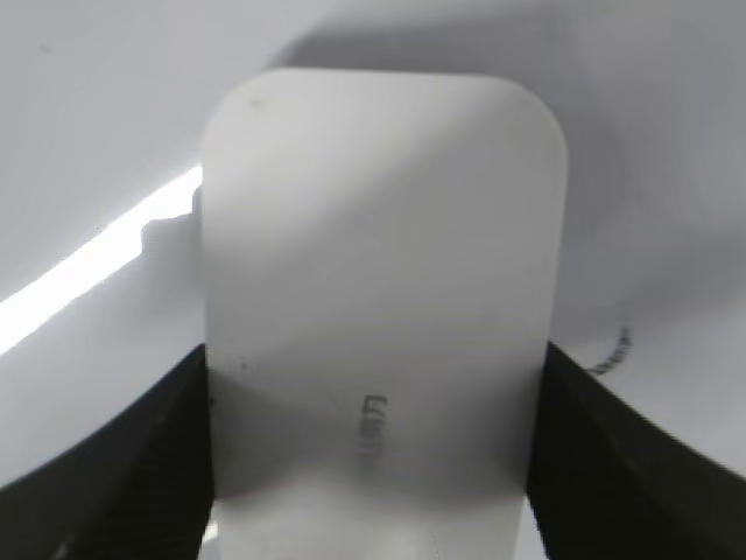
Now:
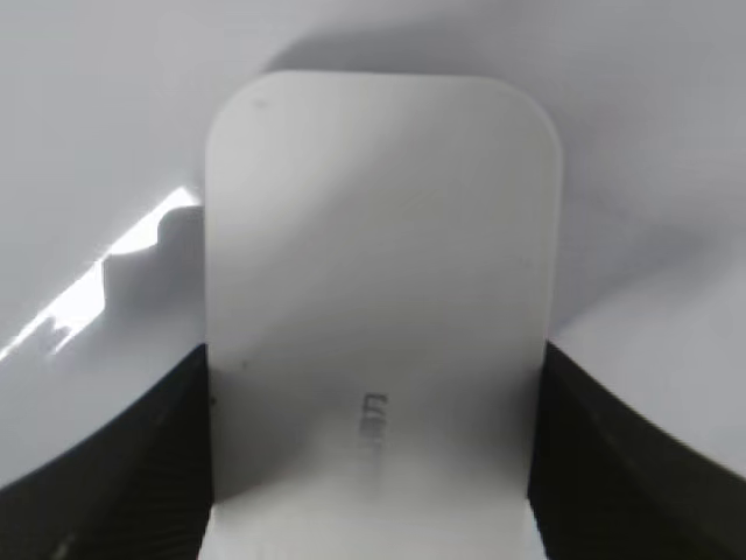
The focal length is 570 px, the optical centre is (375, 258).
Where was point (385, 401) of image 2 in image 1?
moved
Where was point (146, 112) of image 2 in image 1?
[619, 150]
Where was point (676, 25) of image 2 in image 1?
out of view
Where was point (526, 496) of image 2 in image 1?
moved
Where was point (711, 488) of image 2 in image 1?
on the gripper
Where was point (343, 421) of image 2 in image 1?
moved
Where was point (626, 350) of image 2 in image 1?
out of view
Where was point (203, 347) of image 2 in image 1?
on the gripper
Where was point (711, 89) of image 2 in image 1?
out of view
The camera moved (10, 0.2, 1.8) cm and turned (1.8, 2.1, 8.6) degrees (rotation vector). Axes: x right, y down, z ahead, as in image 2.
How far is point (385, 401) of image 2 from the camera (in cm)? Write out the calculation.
Same point in image 1: it moved, so can't triangulate
Depth ≈ 10.5 cm
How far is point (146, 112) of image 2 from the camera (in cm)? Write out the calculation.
Same point in image 1: (619, 150)
Lens distortion: small
With the camera's turn undone = (619, 150) rotated by (-1.8, -2.1, -8.6) degrees = (576, 137)
Parallax in x = 576 − 146 = 430 px
Pixels from centre = 576 − 375 = 201 px
Depth = (focal length × move right − pixels from centre × move ahead) ÷ parallax = (570 × 10 − 201 × 1.8) ÷ 430 = (5700 − 361.8) ÷ 430 = 5338.2 ÷ 430 = 12.4 cm
